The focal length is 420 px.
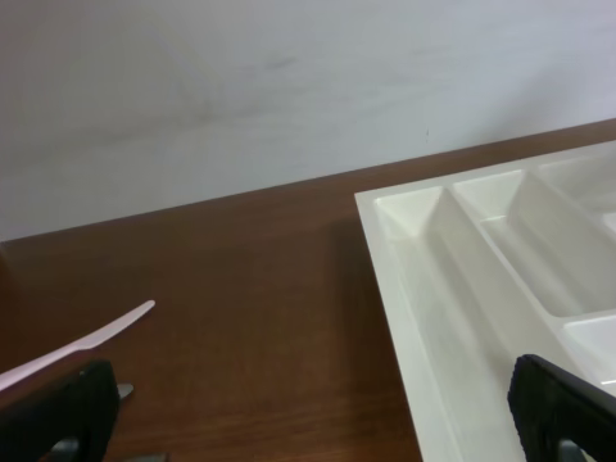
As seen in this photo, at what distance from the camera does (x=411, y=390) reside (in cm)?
21.4

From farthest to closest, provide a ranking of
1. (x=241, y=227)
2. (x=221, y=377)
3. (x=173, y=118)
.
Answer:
(x=173, y=118) → (x=241, y=227) → (x=221, y=377)

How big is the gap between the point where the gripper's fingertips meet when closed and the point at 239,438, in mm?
214

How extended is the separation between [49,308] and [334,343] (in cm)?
34.5

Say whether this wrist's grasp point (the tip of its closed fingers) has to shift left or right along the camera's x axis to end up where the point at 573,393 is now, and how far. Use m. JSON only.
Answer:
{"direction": "right", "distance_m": 0.046}

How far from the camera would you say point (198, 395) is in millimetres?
315

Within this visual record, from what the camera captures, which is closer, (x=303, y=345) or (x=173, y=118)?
(x=303, y=345)

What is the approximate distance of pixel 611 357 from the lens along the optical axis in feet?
0.805

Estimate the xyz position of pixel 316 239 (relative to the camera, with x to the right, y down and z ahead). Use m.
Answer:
(0.010, 0.009, 0.471)

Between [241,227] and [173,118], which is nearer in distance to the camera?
[241,227]

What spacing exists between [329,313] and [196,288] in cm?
15.7

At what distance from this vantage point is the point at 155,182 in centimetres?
62.7

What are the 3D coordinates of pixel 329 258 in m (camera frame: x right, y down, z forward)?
(0.022, 0.029, 0.433)

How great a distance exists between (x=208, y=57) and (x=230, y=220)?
21.4 cm

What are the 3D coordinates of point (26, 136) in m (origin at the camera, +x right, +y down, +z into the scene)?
(-0.401, -0.134, 0.598)

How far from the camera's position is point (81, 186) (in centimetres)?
63.2

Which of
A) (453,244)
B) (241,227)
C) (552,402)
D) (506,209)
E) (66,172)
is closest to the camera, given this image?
(552,402)

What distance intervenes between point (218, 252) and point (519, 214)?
0.330m

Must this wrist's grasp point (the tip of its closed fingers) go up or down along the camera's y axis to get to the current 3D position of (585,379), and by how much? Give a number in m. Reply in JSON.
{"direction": "down", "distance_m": 0.039}

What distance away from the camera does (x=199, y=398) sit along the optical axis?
12.31 inches

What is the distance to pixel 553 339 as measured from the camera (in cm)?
23.0

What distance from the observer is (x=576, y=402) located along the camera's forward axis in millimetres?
71

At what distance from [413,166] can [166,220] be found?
36.4cm

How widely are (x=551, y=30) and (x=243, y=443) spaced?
23.06 inches

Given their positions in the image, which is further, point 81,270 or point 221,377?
point 81,270

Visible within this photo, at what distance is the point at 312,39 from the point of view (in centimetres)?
53.1

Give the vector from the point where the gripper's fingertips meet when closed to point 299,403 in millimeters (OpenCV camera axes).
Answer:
(-7, 86, 194)
